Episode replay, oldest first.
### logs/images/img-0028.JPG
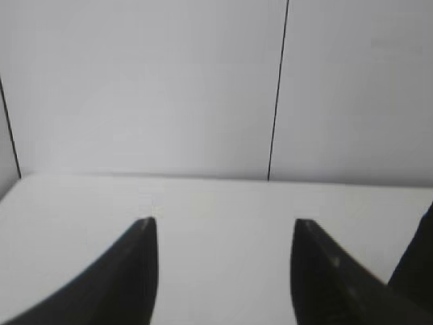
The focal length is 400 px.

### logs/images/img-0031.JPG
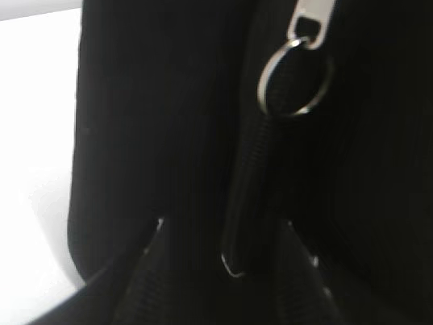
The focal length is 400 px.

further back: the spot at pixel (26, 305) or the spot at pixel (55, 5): spot at pixel (55, 5)
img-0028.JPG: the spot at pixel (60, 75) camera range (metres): 0.534
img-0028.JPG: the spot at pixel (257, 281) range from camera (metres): 0.397
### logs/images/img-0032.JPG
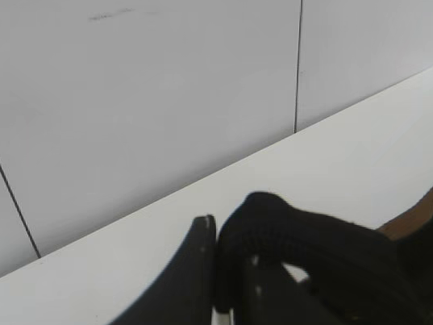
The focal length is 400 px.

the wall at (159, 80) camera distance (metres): 0.410
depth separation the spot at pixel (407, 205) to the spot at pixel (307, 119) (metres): 0.157
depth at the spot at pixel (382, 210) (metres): 0.425
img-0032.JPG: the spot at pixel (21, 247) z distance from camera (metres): 0.402
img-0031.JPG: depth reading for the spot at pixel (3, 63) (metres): 0.274
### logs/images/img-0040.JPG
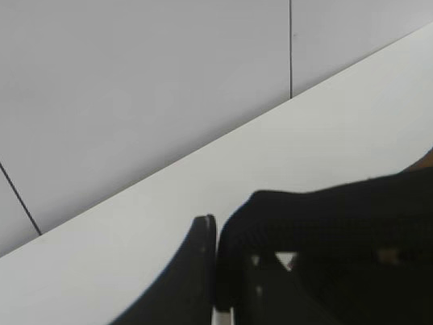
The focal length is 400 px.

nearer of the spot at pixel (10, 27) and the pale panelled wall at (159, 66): spot at pixel (10, 27)
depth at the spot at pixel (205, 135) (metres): 0.502
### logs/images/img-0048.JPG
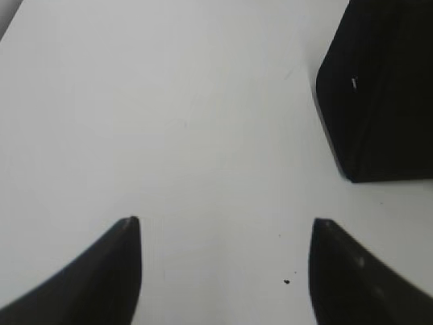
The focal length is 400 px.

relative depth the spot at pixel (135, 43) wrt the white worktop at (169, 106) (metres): 0.078
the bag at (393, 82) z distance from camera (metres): 0.320
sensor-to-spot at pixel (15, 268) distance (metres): 0.333
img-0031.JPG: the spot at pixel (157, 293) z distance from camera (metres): 0.105
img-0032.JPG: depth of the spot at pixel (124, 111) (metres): 0.402
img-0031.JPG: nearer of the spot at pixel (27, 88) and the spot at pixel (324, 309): spot at pixel (324, 309)
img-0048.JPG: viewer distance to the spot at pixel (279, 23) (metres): 0.572
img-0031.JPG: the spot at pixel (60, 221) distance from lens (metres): 0.183
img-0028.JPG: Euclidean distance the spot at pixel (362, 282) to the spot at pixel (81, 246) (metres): 0.391
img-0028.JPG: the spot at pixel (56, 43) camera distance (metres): 0.513
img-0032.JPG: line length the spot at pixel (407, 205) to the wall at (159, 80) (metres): 0.293
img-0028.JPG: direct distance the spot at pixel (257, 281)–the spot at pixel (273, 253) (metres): 0.046
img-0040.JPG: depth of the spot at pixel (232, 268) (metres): 0.096
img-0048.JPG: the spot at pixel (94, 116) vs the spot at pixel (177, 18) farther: spot at pixel (177, 18)
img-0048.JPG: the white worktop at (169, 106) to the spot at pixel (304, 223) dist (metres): 0.204
